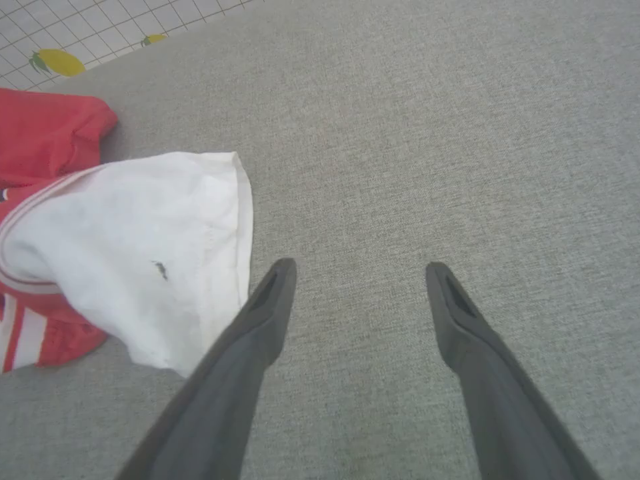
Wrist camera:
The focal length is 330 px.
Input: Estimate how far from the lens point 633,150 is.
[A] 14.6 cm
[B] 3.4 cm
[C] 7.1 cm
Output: A
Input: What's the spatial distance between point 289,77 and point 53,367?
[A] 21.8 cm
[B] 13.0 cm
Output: A
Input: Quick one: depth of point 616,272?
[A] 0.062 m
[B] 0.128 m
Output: B
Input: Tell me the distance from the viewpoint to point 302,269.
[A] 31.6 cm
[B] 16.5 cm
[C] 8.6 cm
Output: B
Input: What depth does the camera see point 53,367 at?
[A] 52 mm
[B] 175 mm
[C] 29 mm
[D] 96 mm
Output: B
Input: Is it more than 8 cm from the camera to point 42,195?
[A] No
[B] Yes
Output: B
